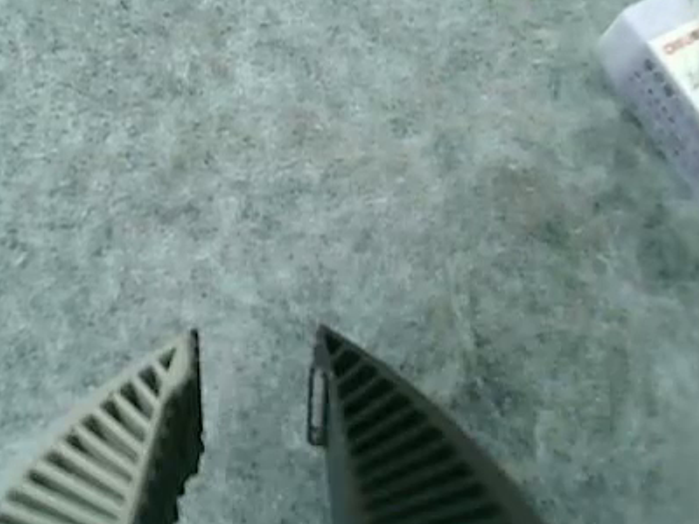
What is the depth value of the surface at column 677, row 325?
around 15.9 centimetres
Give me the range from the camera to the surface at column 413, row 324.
around 15.7 centimetres
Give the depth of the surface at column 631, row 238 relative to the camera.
around 16.3 centimetres
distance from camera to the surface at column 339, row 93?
around 17.0 centimetres
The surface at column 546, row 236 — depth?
around 16.3 centimetres
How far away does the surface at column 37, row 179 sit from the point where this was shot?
around 16.3 centimetres
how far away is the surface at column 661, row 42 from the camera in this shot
around 16.2 centimetres
